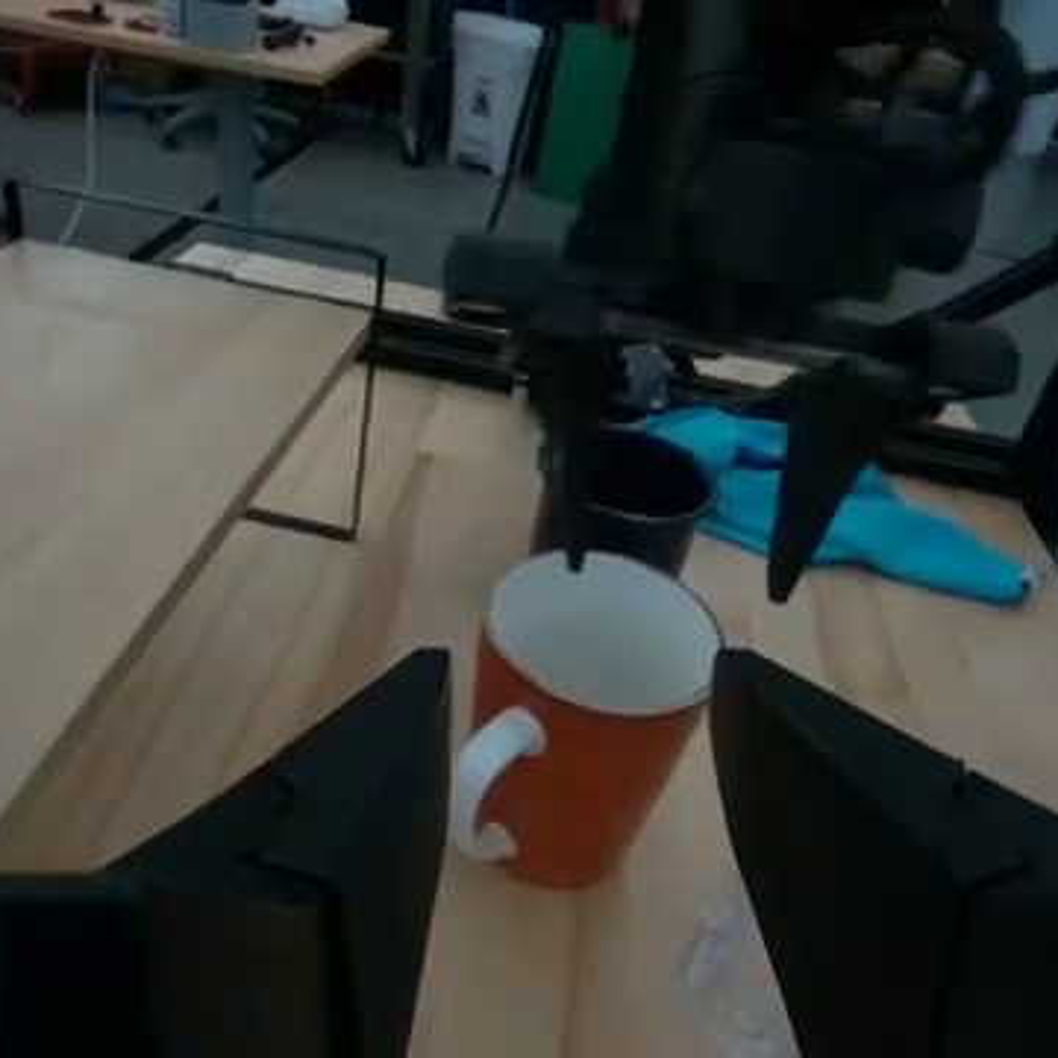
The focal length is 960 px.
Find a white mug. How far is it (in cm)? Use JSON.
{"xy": [592, 721], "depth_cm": 34.1}
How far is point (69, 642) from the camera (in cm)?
28.0
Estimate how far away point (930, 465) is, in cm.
79.4
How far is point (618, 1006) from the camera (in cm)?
37.3
